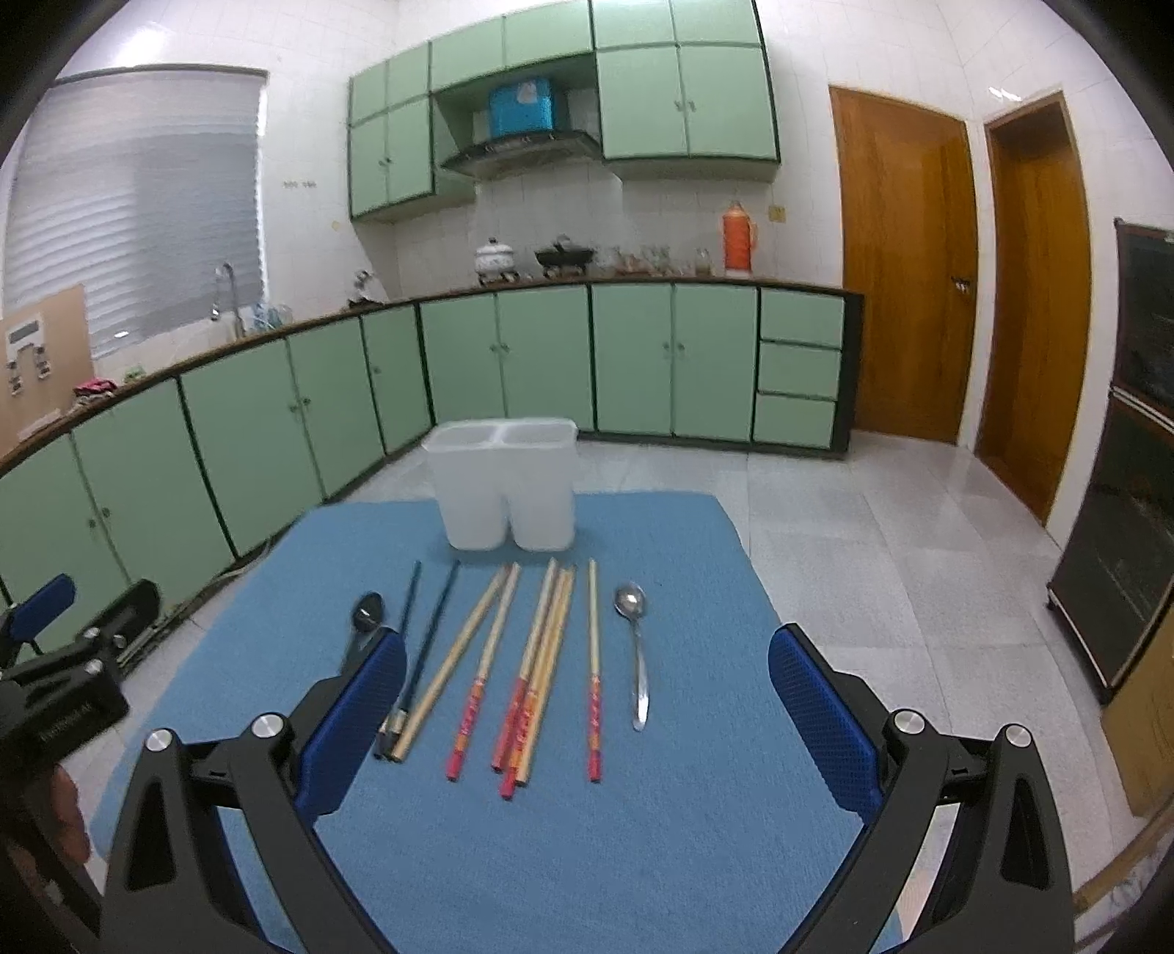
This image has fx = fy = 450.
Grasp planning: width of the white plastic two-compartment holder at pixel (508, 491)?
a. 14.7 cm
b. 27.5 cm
a. 14.7 cm
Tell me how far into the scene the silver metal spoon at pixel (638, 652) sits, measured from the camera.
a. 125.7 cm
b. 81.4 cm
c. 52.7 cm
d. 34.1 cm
d. 34.1 cm
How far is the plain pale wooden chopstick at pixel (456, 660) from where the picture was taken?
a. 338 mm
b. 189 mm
a. 338 mm
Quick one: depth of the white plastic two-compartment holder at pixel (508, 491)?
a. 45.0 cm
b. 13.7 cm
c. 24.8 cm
a. 45.0 cm
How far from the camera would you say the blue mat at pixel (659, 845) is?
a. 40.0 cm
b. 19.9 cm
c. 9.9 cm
b. 19.9 cm
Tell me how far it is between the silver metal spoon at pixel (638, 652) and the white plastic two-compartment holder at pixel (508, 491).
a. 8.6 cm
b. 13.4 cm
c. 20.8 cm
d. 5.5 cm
c. 20.8 cm
